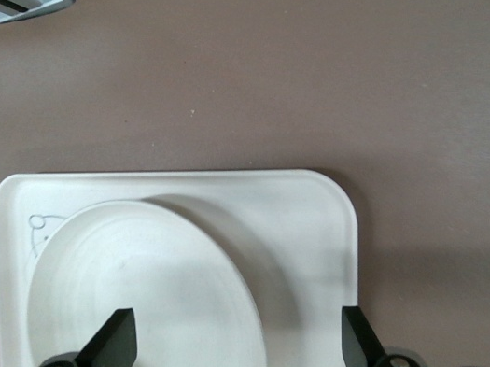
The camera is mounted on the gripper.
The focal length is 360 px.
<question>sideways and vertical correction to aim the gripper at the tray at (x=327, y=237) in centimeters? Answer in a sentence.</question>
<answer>The gripper is lined up with the tray once it moves 5.1 cm to the right and 2.0 cm up.</answer>
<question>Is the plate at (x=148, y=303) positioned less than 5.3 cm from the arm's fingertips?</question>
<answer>nope</answer>
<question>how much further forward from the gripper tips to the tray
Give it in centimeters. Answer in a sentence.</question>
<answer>The forward offset of the tray from the gripper's fingertips along the gripper's pointing direction is 5.9 cm.</answer>
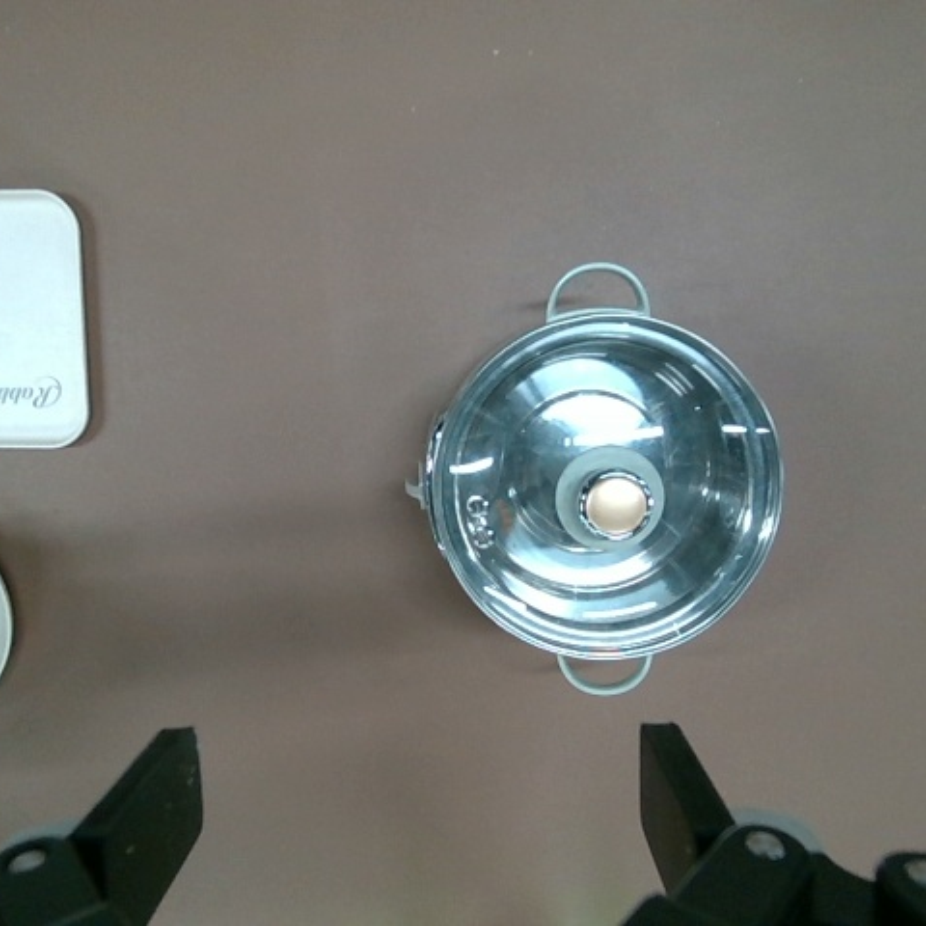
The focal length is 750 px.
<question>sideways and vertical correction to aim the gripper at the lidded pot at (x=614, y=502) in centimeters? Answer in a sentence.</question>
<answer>The gripper is lined up with the lidded pot once it moves 10.4 cm to the right and 0.2 cm up.</answer>
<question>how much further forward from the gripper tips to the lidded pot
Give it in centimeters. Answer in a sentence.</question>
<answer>The forward offset of the lidded pot from the gripper's fingertips along the gripper's pointing direction is 30.3 cm.</answer>
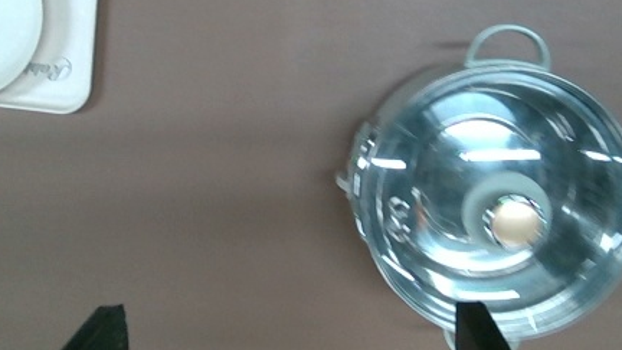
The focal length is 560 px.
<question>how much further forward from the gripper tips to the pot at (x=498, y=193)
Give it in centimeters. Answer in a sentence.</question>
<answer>The forward offset of the pot at (x=498, y=193) from the gripper's fingertips along the gripper's pointing direction is 27.6 cm.</answer>
